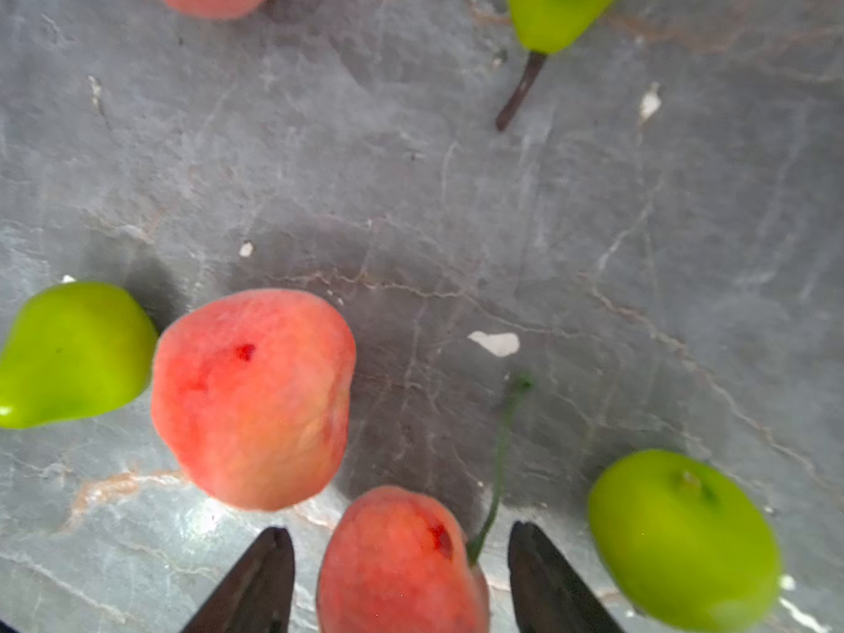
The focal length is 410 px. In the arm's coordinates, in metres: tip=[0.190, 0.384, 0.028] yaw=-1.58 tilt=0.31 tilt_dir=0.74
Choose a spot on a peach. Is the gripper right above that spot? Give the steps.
Peach: at (397, 587)
Going straight down, the gripper lands at: (395, 546)
Offset right in the image ≈ 0.005 m
Offset up in the image ≈ 0.011 m, after correcting for the viewing angle (in raw pixels, the point is below the landing spot)
Image right, in the arm's axes = (cos(yaw), sin(yaw)) = (cos(-1.58), sin(-1.58)) = (-0.009, -1.000)
Image up, in the arm's axes = (-sin(yaw), cos(yaw)) = (1.000, -0.009)
Move = offset right × image right + offset up × image up = 0.005 × (-0.009, -1.000) + 0.011 × (1.000, -0.009) = (0.011, -0.005) m
Goal = tip + move = (0.190, 0.384) + (0.011, -0.005) = (0.201, 0.379) m
Length of the move = √(0.011² + (-0.005)²) = 0.012 m
Lined up (within 0.02 m)? 0.012 < 0.02, so yes
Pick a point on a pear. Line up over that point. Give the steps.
Pear: at (683, 540)
Going straight down, the gripper lands at: (395, 546)
Offset right in the image ≈ 0.054 m
Offset up in the image ≈ 0.016 m
Image right, in the arm's axes = (cos(yaw), sin(yaw)) = (cos(-1.58), sin(-1.58)) = (-0.009, -1.000)
Image up, in the arm's axes = (-sin(yaw), cos(yaw)) = (1.000, -0.009)
Move = offset right × image right + offset up × image up = 0.054 × (-0.009, -1.000) + 0.016 × (1.000, -0.009) = (0.016, -0.054) m
Goal = tip + move = (0.190, 0.384) + (0.016, -0.054) = (0.206, 0.330) m
Length of the move = √(0.016² + (-0.054)²) = 0.056 m
Lined up already (within 0.02 m)? 0.056 ≥ 0.02, so no
